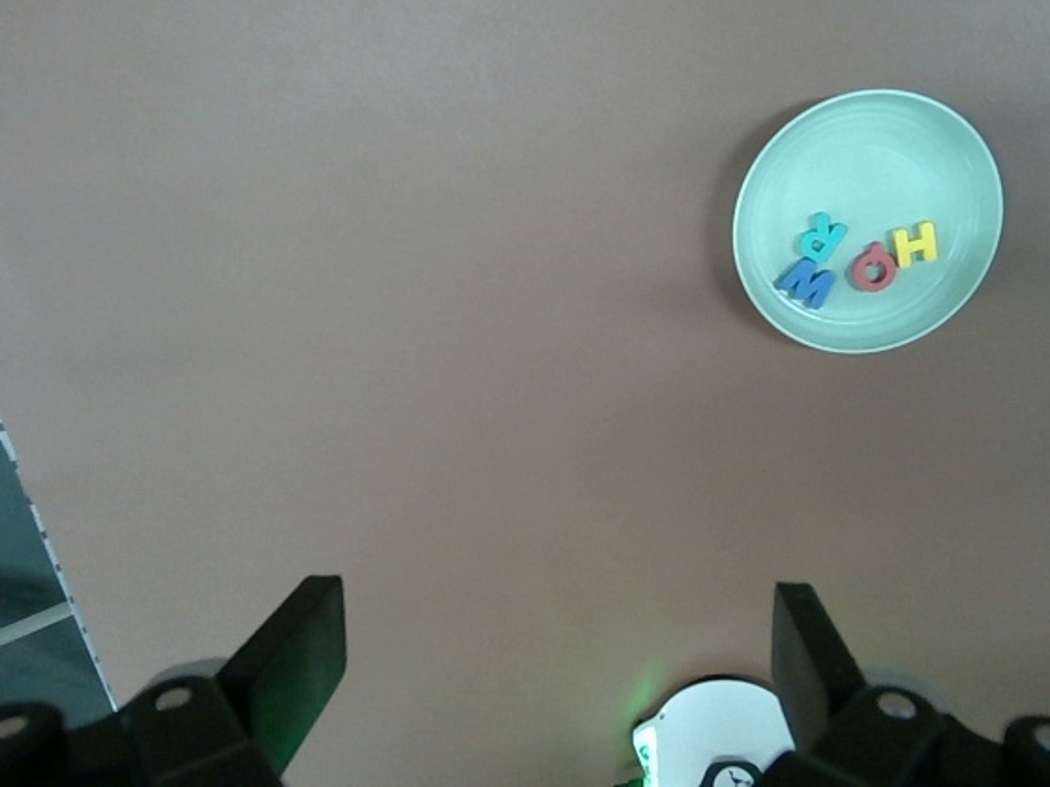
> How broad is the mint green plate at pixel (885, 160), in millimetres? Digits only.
199
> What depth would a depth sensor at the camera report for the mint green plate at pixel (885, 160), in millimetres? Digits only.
545
